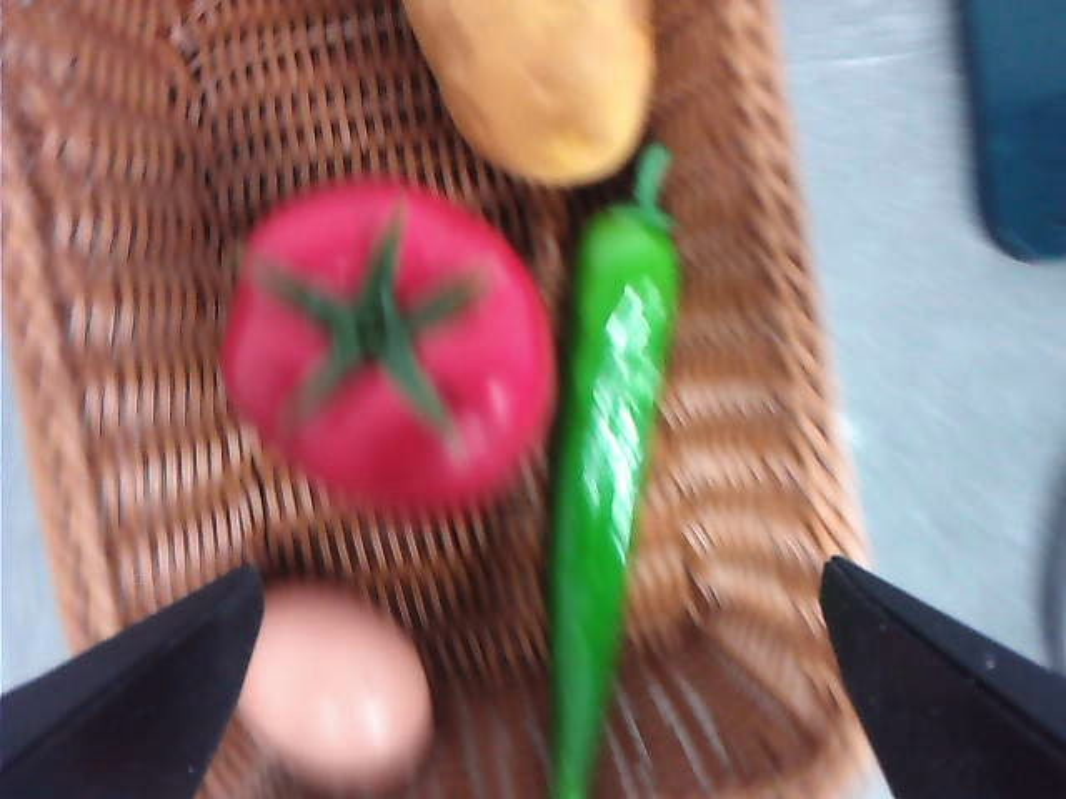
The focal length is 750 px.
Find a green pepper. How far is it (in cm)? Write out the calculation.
Pixel: (607, 433)
Edges: (553, 465), (644, 475)
Size in pixels = √((644 - 553)² + (475 - 465)²) = 92 px
Physical size ≈ 2.7 cm
Distance from the camera = focal length × physical size / size in pixels = 750 × 2.7 / 92 = 22.0 cm
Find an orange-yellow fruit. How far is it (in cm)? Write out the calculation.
Pixel: (537, 80)
Edges: (442, 94), (650, 94)
Size in pixels = 650 - 442 = 208 px
Physical size ≈ 5.5 cm
Distance from the camera = focal length × physical size / size in pixels = 750 × 5.5 / 208 = 19.8 cm
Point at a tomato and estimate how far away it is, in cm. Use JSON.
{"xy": [387, 347], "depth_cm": 16.9}
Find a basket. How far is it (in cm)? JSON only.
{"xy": [732, 415], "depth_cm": 21.3}
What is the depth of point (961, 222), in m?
0.26
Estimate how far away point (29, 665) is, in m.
0.25
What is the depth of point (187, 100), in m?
0.23
